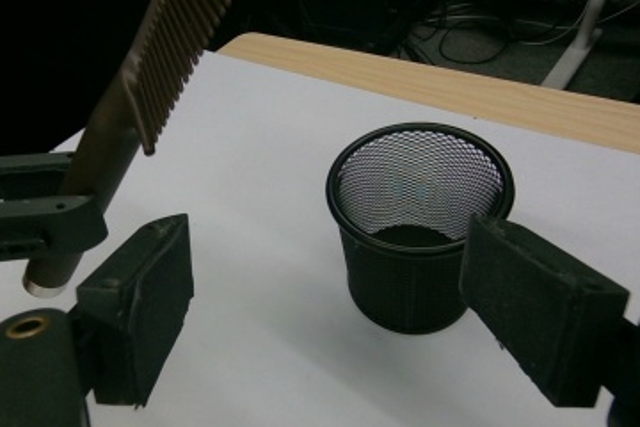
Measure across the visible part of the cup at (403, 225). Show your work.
Physical size ≈ 12.1 cm
Endpoints: (365, 312), (448, 127)
Size in pixels = √((448 - 365)² + (312 - 127)²) = 203 px
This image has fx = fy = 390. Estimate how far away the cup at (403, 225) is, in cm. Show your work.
Distance from the camera = focal length × physical size / size in pixels = 390 × 12.1 / 203 = 23.2 cm
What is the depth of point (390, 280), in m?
0.197
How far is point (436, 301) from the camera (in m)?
0.209
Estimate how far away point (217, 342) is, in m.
0.264
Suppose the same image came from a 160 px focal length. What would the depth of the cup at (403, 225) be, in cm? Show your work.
Distance from the camera = focal length × physical size / size in pixels = 160 × 12.1 / 203 = 9.5 cm
